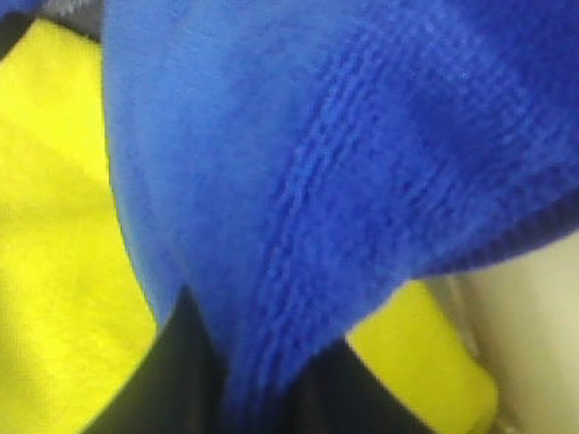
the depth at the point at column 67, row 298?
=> 248 millimeters.
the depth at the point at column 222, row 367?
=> 86 millimeters.
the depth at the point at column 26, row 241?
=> 245 millimeters.
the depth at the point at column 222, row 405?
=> 85 millimeters.
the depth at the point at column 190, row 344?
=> 96 millimeters.
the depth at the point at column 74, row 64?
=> 263 millimeters.
